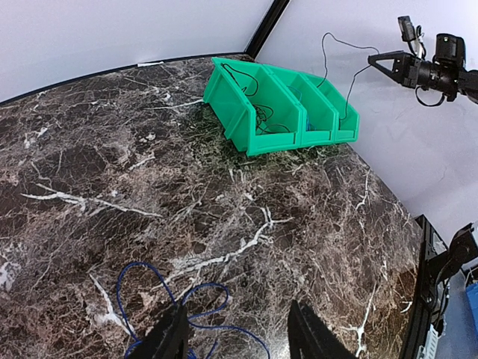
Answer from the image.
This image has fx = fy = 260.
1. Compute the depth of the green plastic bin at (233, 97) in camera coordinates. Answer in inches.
approx. 15.4 in
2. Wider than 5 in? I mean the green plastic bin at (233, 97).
yes
